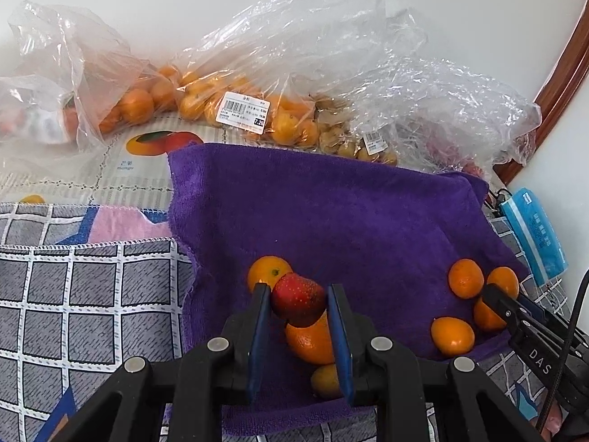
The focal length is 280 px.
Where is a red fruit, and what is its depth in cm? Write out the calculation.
Location: (298, 297)
Edges: (284, 320), (311, 280)
Span in the image = √((311 − 284)² + (320 − 280)²) = 48 px
Actual span ≈ 2.0 cm
Distance = focal length × actual span ÷ span in the image = 280 × 2.0 ÷ 48 = 11.7 cm
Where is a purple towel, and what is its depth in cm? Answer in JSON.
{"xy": [381, 230], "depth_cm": 26.0}
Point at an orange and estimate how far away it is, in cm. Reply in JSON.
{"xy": [466, 279], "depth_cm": 22.6}
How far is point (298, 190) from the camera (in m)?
0.247
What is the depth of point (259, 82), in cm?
27.1
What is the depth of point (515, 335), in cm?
12.3
